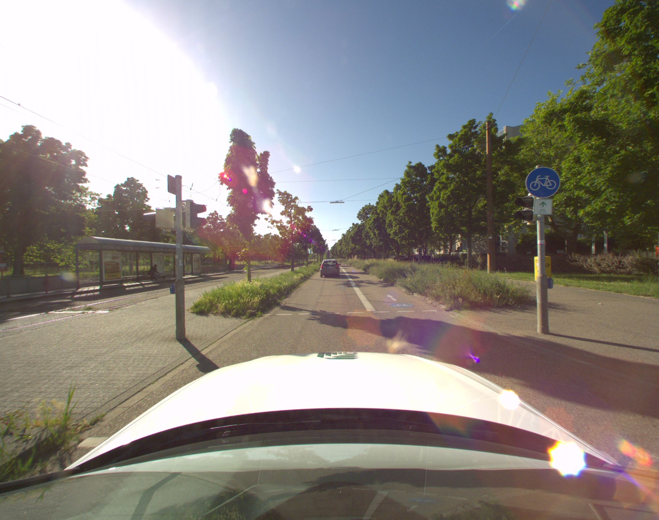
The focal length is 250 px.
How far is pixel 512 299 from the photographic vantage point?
7139 millimetres

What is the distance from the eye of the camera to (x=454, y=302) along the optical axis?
7.15m

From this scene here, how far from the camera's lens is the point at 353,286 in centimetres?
1356

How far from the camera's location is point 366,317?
256 inches

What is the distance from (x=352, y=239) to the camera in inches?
2551

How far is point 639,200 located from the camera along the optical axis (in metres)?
7.56

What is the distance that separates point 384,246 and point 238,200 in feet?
151

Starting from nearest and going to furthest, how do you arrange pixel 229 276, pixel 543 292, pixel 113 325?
pixel 113 325
pixel 543 292
pixel 229 276

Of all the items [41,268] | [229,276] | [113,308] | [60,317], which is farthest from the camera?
[41,268]

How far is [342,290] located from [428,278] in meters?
4.19

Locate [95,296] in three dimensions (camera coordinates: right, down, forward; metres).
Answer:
(-11.09, 1.74, 11.46)

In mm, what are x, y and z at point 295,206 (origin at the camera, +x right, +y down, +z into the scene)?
(-3336, -4355, 21017)

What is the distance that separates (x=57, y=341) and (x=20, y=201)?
2826 cm

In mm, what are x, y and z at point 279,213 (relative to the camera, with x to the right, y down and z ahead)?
(-4453, -3640, 20161)

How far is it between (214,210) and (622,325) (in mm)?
63997

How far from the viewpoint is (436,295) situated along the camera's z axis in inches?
318

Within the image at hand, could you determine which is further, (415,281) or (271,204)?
(271,204)

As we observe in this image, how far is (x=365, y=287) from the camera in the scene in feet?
41.7

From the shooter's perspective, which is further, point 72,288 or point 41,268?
point 41,268

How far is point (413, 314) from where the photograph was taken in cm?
661

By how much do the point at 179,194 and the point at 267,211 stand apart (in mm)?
6177

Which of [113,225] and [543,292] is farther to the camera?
[113,225]

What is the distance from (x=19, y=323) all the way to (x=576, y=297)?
16.0m
